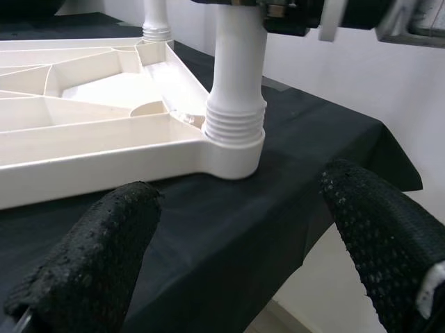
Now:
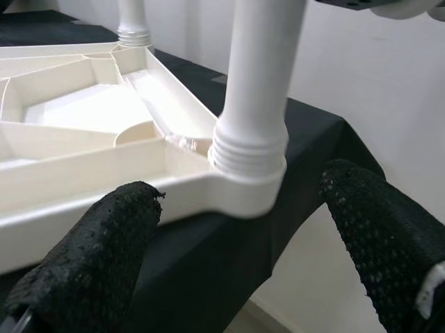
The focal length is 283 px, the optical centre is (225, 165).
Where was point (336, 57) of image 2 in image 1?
[350, 53]
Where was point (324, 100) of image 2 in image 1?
[337, 95]
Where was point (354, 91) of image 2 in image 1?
[367, 86]
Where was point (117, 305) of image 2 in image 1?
on the gripper
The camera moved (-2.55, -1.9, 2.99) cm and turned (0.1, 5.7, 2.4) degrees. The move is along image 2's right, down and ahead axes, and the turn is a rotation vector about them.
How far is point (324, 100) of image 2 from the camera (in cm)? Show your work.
Same point in image 1: (337, 95)
Lens distortion: small
With the camera's turn undone = (337, 95) rotated by (-0.1, -5.7, -2.4) degrees = (303, 94)
Parallax in x = 303 - 324 = -21 px
Pixels from centre = 303 - 225 = 78 px
Depth = (focal length * move right - pixels from centre * move ahead) / parallax = (283 * (-2.55) - 78 * 2.99) / (-21) = (-721.65 - 233.22) / (-21) = -954.87 / (-21) = 45.5 cm
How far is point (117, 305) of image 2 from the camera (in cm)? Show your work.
Same point in image 1: it moves with the camera, so can't triangulate
Depth ~ 6.9 cm
